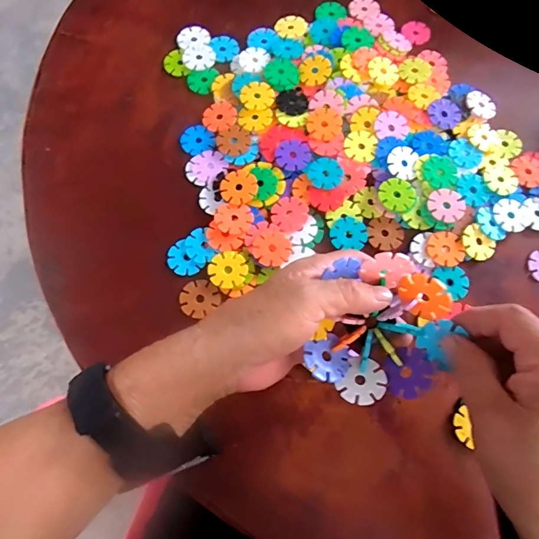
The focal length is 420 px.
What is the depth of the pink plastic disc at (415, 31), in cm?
44.0
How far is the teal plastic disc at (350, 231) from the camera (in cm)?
36.0
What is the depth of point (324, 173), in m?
0.37
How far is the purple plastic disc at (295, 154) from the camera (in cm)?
37.7
